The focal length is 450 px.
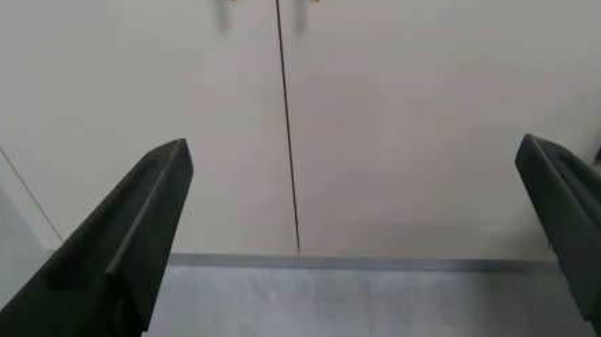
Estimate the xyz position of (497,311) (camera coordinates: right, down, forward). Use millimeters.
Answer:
(334, 244, 739)

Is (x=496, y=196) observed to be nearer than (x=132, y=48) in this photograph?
No

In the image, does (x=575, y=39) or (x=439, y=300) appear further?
(x=439, y=300)

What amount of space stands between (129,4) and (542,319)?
0.760 m

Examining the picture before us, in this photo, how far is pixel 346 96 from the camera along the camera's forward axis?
0.517 metres

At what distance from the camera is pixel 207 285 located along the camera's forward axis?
0.797 meters

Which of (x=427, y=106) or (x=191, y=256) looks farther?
(x=191, y=256)

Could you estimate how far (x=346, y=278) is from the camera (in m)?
0.798

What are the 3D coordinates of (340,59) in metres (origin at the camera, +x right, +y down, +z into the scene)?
(0.044, -0.118, 0.485)

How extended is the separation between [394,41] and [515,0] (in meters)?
0.123

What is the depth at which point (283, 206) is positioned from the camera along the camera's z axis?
647 mm

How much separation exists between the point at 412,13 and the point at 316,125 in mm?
173

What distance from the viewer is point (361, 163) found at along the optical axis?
585 mm

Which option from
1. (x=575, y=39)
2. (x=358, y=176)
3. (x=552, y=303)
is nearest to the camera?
(x=575, y=39)

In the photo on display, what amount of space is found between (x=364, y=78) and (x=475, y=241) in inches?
13.57

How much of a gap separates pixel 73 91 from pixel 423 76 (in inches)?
15.82

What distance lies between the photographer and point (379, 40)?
467 mm

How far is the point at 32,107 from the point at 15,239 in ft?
0.815

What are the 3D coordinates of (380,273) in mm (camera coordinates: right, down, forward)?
(146, 191, 806)

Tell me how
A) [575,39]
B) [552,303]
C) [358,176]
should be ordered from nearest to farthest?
[575,39]
[358,176]
[552,303]

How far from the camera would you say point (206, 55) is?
490mm

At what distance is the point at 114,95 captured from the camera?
53.3cm

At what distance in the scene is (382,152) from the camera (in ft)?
1.873
